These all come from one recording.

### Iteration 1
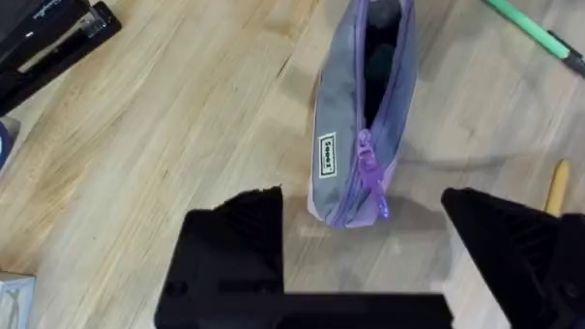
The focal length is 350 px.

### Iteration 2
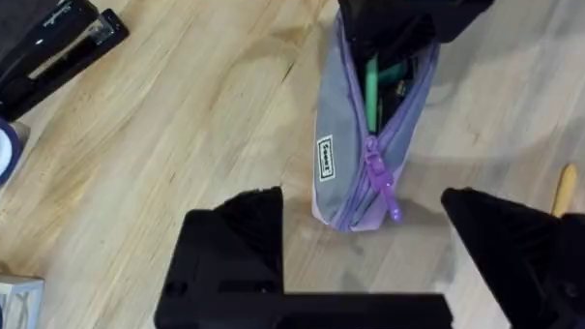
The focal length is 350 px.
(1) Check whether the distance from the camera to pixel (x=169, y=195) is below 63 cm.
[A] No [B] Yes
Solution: B
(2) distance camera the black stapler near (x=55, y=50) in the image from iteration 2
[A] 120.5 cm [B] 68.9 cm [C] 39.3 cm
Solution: C
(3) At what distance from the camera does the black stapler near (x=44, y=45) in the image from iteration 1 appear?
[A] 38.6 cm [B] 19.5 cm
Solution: A
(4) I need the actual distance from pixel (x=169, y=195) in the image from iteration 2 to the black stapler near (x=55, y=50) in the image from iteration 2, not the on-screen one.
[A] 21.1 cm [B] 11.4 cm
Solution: A
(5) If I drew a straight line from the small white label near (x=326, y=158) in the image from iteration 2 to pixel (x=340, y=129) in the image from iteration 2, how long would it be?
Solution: 3.1 cm
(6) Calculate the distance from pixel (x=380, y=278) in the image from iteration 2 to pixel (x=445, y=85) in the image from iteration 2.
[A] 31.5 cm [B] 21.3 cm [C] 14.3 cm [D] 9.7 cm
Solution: B
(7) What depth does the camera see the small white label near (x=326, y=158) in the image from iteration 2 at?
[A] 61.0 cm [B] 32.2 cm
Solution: B
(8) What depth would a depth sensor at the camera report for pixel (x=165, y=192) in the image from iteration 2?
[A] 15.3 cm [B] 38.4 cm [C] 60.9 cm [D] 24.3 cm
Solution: B
